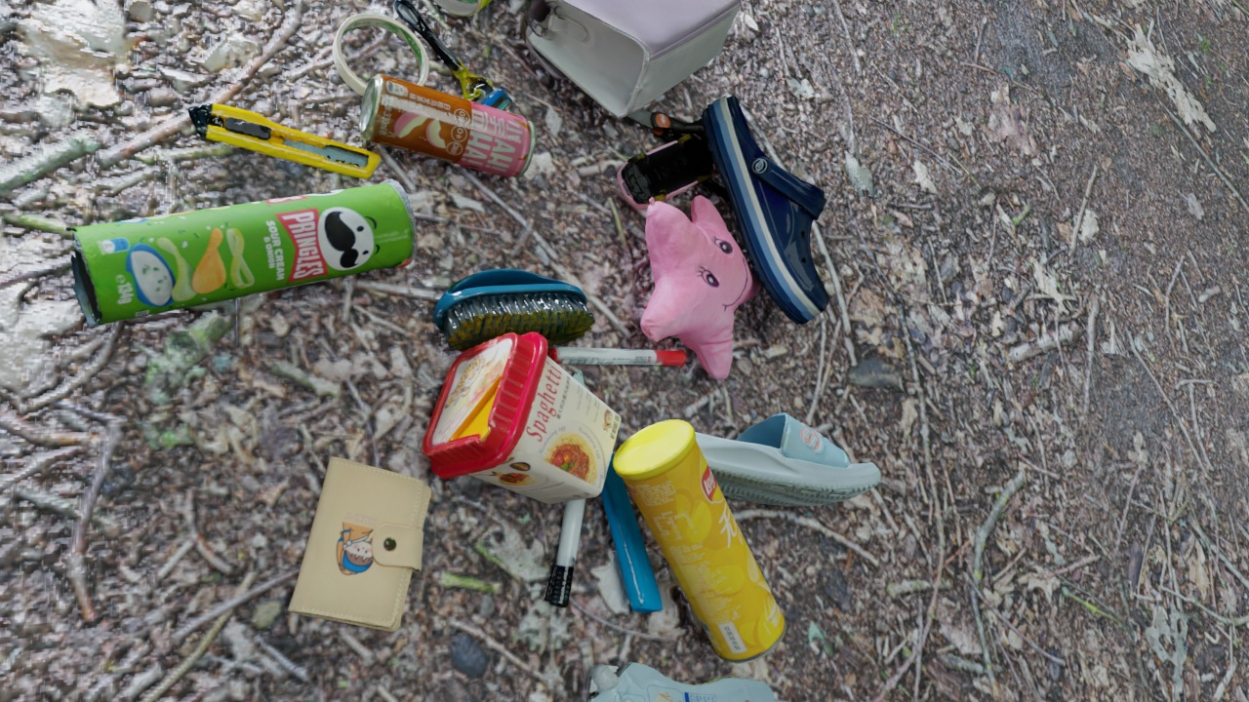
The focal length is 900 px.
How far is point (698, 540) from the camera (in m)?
0.72
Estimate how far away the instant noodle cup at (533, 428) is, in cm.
72.3
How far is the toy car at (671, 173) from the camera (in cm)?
92.9
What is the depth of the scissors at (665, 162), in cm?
96.1
